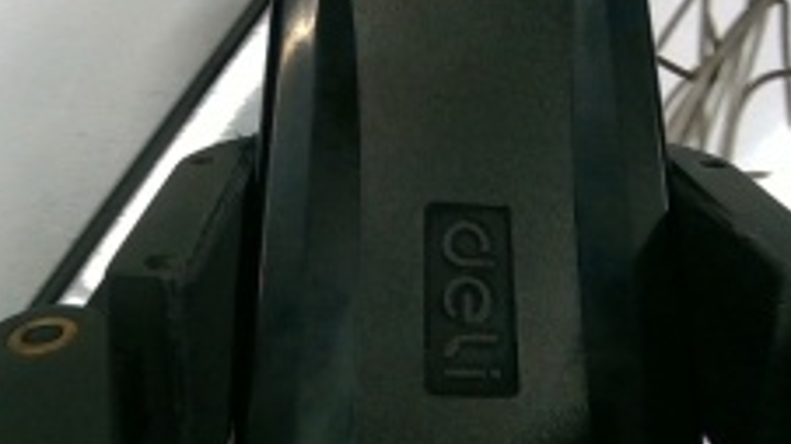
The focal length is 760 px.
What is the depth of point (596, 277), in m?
0.08
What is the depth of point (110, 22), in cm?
13.1
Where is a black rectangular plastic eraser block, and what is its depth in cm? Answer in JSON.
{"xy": [467, 435], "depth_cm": 7.3}
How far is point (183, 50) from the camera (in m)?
0.13
